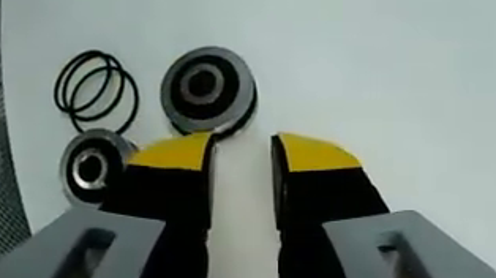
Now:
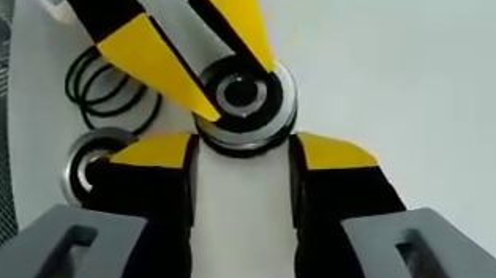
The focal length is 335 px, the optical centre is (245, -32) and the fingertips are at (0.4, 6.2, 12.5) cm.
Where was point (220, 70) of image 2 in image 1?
[183, 65]
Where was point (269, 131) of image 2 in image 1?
[230, 116]
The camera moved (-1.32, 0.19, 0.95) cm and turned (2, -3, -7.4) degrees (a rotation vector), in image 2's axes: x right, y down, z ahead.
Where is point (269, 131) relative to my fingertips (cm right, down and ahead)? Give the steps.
In image 1: (230, 116)
Lens distortion: too large to triangulate
Depth by eye ≈ 11.3 cm
Right of the camera ≈ 0.9 cm
Down from the camera ≈ 6.0 cm
From the fingertips = (right, down, depth) − fingertips = (0.9, 6.0, 11.3) − (0.4, 6.2, 12.5) = (0.5, -0.2, -1.2) cm
Would the fingertips close on that exact spot? yes
